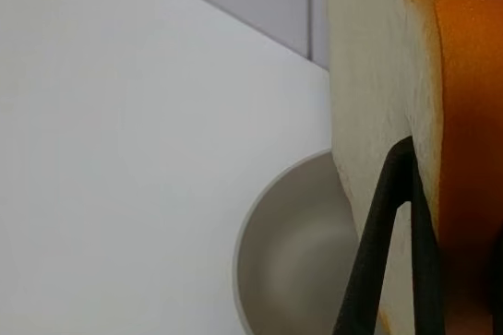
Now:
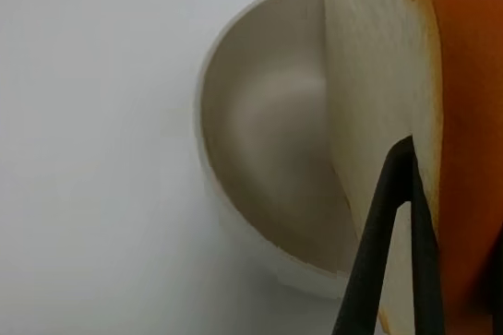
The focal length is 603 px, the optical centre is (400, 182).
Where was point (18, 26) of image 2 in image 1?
[66, 262]
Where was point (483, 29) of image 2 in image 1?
moved
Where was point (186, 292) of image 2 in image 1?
out of view
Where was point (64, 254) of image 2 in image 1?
out of view
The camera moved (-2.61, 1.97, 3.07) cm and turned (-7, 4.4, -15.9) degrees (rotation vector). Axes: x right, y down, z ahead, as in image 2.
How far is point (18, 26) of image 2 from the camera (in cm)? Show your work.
Same point in image 1: (66, 262)
Lens distortion: small
Corrected for the turn = (66, 262) rotated by (7, -4.4, 15.9) degrees = (3, 85)
Disparity in y = 85 - 26 = 59 px
Pixels from centre = 85 - 182 = -97 px
Depth = (focal length * move down - pixels from centre * move ahead) / disparity = (603 * 1.97 - (-97) * 3.07) / 59 = (1187.91 - (-297.79)) / 59 = 1485.7 / 59 = 25.2 cm
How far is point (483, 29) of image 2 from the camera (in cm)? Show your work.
Same point in image 1: it moved, so can't triangulate
Depth by eye ~ 10.1 cm
